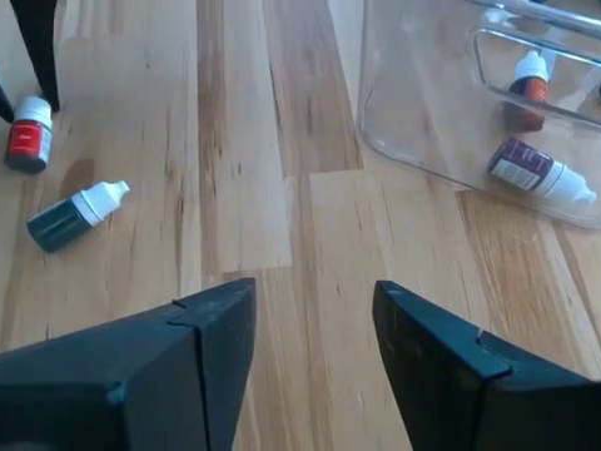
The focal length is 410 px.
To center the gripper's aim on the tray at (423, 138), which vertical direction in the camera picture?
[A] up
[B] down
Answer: A
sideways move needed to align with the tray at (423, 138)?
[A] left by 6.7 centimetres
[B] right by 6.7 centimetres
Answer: B
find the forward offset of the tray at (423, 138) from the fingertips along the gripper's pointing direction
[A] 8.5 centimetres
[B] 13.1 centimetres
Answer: B
